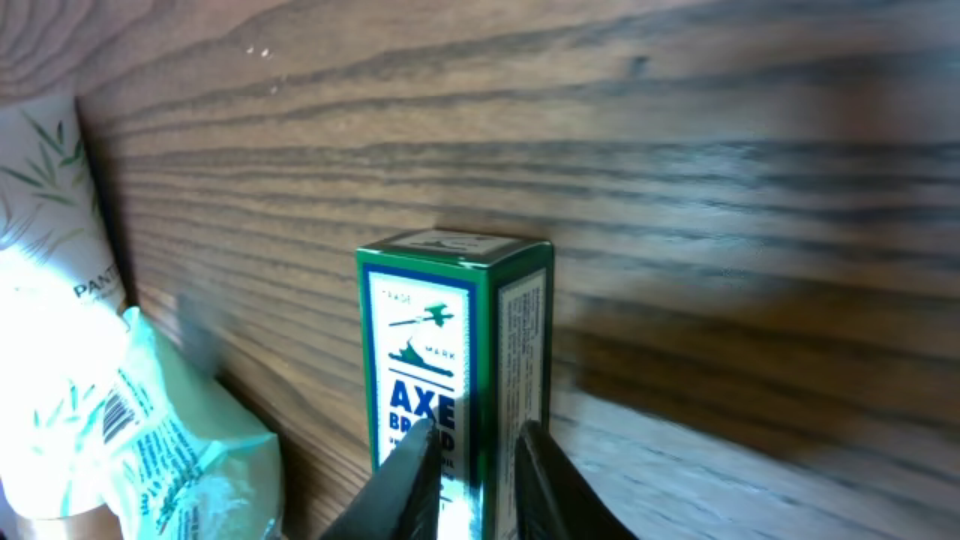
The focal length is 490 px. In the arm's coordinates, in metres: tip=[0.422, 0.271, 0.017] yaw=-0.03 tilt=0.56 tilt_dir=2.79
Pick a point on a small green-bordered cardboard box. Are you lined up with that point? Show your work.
Small green-bordered cardboard box: pixel (455, 285)
Going straight down, the gripper lands at: (474, 446)
Error right in the picture ≈ -0.002 m
Error up in the picture ≈ 0.034 m
Picture right, in the arm's axes = (cos(yaw), sin(yaw)) = (cos(-0.03), sin(-0.03)) = (1.000, -0.030)
Picture up, in the arm's axes = (-sin(yaw), cos(yaw)) = (0.030, 1.000)
Move = error right × picture right + error up × picture up = -0.002 × (1.000, -0.030) + 0.034 × (0.030, 1.000) = (-0.001, 0.034) m
New position = tip + move = (0.422, 0.271) + (-0.001, 0.034) = (0.421, 0.305) m
Distance to move = √((-0.001)² + 0.034²) = 0.034 m
Lined up (within 0.02 m)? 0.034 ≥ 0.02, so no
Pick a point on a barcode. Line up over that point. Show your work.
Barcode: pixel (117, 413)
Going straight down, the gripper lands at: (474, 446)
Error right in the picture ≈ -0.136 m
Error up in the picture ≈ -0.032 m (measured parallel to the ground, though from here the point appears above the landing spot)
Picture right, in the arm's axes = (cos(yaw), sin(yaw)) = (cos(-0.03), sin(-0.03)) = (1.000, -0.030)
Picture up, in the arm's axes = (-sin(yaw), cos(yaw)) = (0.030, 1.000)
Move = error right × picture right + error up × picture up = -0.136 × (1.000, -0.030) + (-0.032) × (0.030, 1.000) = (-0.137, -0.028) m
New position = tip + move = (0.422, 0.271) + (-0.137, -0.028) = (0.285, 0.243) m
Distance to move = √((-0.137)² + (-0.028)²) = 0.140 m
Lined up before moving (within 0.02 m)? 0.140 ≥ 0.02, so no
